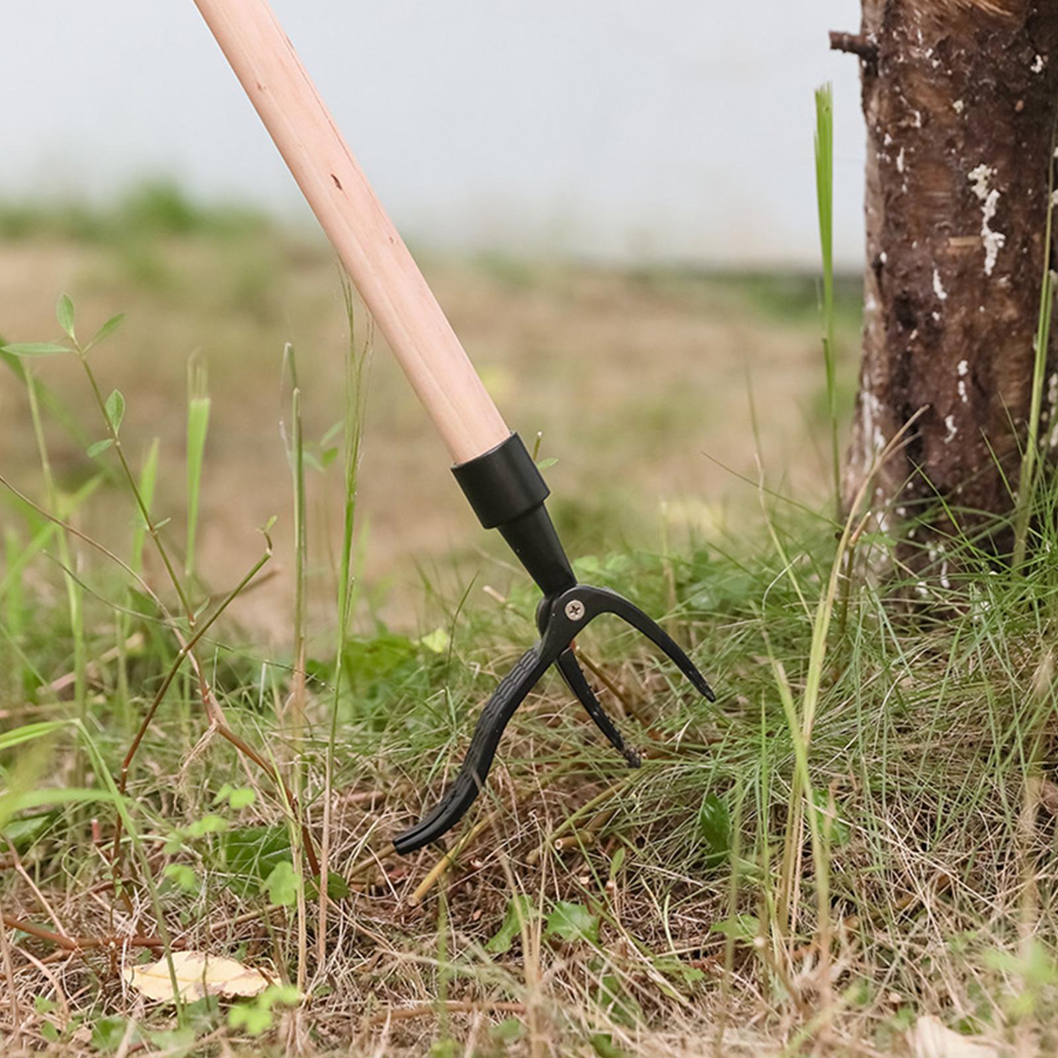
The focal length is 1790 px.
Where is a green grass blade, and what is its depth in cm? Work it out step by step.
Pixel: (195, 449)
Endpoints: (190, 576), (199, 361)
Span in the image = √((199 - 190)² + (576 - 361)²) = 215 px
True span ≈ 11.8 cm
Distance = focal length × true span / span in the image = 1790 × 11.8 / 215 = 98.2 cm
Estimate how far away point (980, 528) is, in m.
0.937
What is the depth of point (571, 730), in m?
0.899
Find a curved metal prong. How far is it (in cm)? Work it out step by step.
Pixel: (479, 751)
Endpoints: (402, 855), (544, 645)
Span in the image = √((544 - 402)² + (855 - 645)²) = 254 px
True span ≈ 11.4 cm
Distance = focal length × true span / span in the image = 1790 × 11.4 / 254 = 80.3 cm
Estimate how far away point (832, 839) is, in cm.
80.1
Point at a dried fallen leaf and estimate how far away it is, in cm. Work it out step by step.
Pixel: (196, 976)
Endpoints: (125, 976), (267, 978)
Span in the image = √((267 - 125)² + (978 - 976)²) = 142 px
True span ≈ 6.2 cm
Distance = focal length × true span / span in the image = 1790 × 6.2 / 142 = 78.2 cm
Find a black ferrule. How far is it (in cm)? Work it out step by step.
Pixel: (518, 510)
Endpoints: (486, 453), (562, 590)
Span in the image = √((562 - 486)² + (590 - 453)²) = 157 px
True span ≈ 7.0 cm
Distance = focal length × true span / span in the image = 1790 × 7.0 / 157 = 79.8 cm
